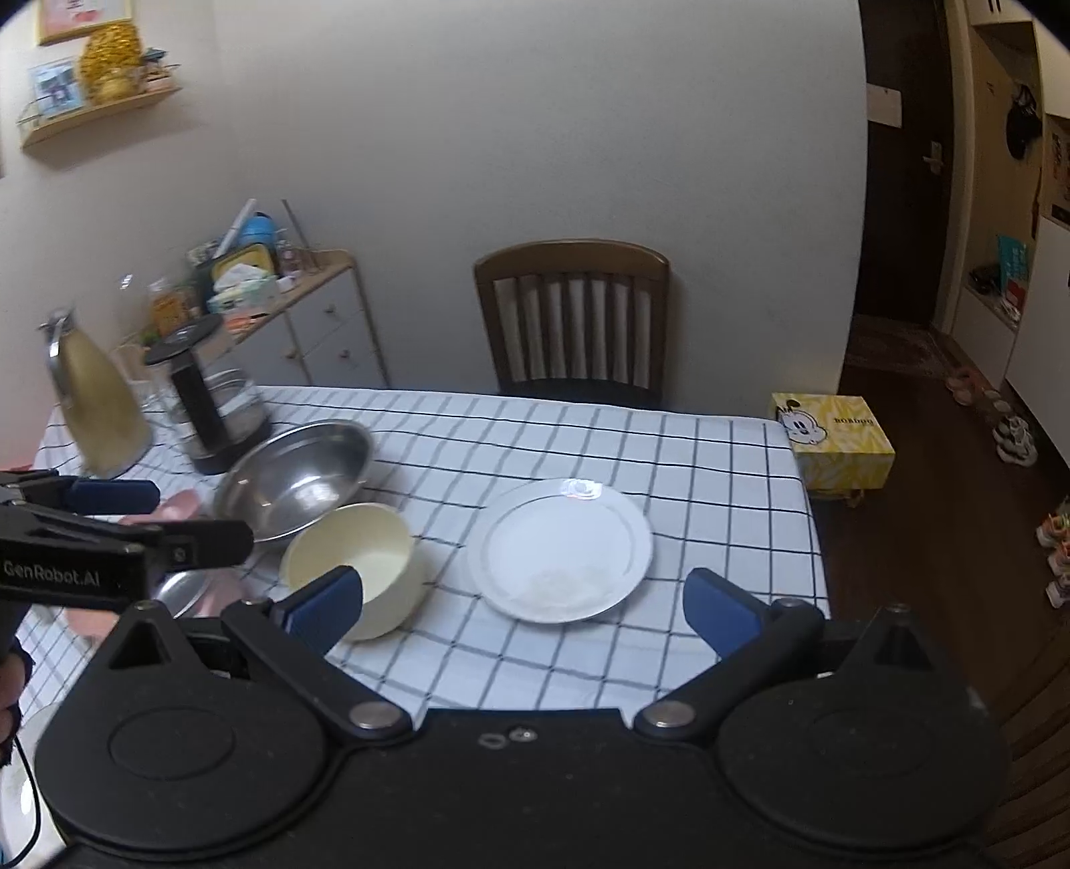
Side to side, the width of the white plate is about 154 mm.
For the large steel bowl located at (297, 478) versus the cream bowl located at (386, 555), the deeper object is the large steel bowl.
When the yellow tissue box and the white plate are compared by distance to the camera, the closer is the white plate.
